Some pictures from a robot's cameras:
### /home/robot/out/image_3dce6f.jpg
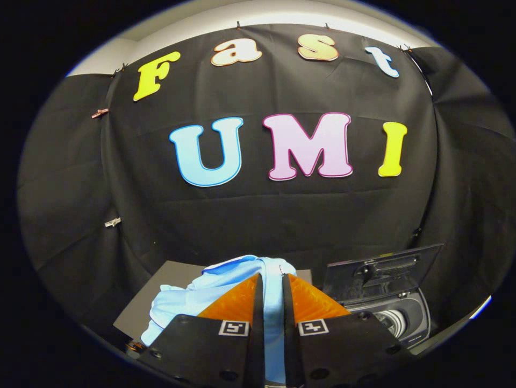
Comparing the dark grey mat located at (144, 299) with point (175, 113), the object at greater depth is point (175, 113).
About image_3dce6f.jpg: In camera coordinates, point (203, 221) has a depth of 80.9 cm.
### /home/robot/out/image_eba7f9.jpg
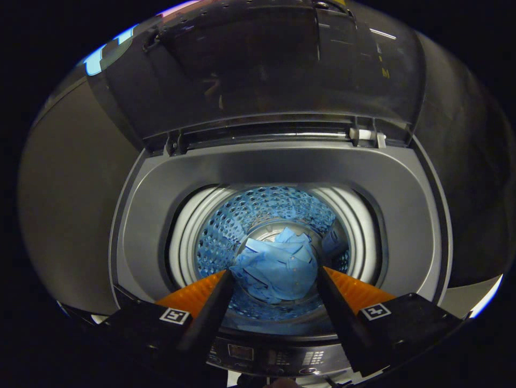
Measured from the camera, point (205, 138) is 23.7 cm away.
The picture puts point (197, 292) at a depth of 10.4 cm.
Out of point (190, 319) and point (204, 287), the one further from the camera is point (204, 287).
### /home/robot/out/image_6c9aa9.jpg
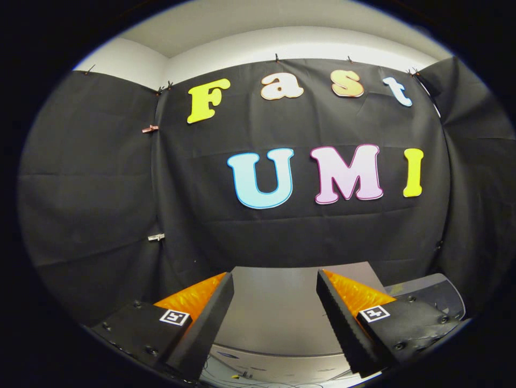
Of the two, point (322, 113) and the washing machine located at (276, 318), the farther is point (322, 113).
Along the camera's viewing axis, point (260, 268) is 46.4 cm out.
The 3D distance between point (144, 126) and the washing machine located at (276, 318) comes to 118.7 cm.
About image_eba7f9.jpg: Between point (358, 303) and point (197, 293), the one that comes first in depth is point (358, 303).
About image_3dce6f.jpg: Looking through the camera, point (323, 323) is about 5.6 cm away.
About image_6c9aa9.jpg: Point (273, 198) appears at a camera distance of 85.1 cm.
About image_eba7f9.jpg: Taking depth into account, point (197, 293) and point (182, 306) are 2.1 cm apart.
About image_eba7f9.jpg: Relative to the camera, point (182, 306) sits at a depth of 8.2 cm.
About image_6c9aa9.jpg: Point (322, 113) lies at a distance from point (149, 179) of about 103.3 cm.
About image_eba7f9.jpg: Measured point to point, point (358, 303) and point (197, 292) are 10.9 cm apart.
